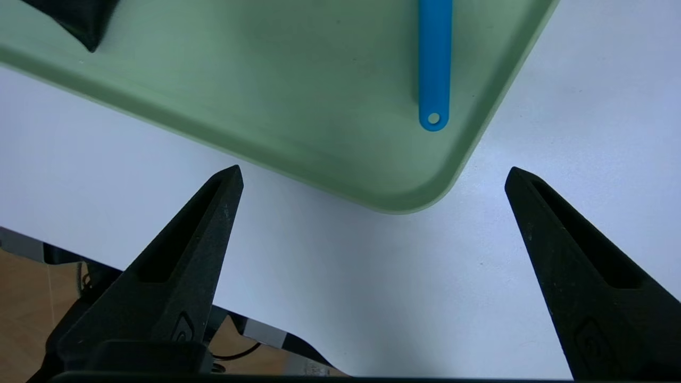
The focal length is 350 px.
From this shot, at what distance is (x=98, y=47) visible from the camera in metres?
0.192

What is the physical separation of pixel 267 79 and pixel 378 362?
23.2 centimetres

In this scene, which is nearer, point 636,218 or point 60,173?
point 636,218

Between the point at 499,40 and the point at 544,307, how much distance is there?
17.6 centimetres

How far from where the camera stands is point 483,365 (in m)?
0.263

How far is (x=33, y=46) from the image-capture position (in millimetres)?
197

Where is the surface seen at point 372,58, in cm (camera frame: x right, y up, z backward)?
(1.5, 6.9, -17.7)

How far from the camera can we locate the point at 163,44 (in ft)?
0.613

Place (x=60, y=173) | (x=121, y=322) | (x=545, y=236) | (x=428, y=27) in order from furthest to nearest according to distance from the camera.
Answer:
(x=60, y=173) > (x=428, y=27) > (x=545, y=236) > (x=121, y=322)

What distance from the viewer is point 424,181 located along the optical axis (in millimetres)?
203

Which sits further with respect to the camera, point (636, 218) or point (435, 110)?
point (636, 218)

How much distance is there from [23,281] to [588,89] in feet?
6.831

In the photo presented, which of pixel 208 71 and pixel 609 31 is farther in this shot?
pixel 208 71

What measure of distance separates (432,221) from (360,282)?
0.069m

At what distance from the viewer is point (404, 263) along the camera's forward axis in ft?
0.763

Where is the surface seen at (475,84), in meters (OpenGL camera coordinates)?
(0.068, 0.056, -0.176)

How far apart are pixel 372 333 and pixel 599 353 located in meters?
0.211

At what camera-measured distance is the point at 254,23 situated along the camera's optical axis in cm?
17.7

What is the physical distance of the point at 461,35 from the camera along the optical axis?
0.547 ft

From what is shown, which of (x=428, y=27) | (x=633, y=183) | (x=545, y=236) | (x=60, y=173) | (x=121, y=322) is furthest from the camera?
(x=60, y=173)

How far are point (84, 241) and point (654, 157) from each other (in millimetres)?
379

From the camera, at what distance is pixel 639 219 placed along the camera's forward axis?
19.5 centimetres

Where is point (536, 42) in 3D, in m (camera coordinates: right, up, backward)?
(0.093, 0.073, -0.165)
